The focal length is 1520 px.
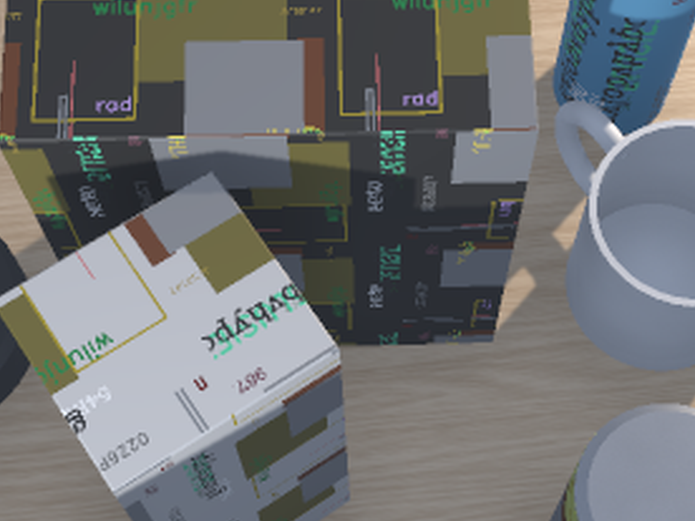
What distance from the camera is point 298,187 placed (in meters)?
0.51

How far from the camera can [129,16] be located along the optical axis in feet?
1.60

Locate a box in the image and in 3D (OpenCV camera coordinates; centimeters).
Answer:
(295, 124), at (-1.6, -4.2, 47.3)

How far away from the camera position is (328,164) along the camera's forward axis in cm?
49.2

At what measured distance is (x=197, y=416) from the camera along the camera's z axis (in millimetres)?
445

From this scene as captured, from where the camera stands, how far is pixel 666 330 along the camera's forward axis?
606 millimetres

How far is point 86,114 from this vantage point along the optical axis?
476 millimetres

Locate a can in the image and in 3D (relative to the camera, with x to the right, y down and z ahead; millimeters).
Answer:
[655, 517], at (104, 86, 504)

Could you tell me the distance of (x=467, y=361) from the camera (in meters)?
0.66
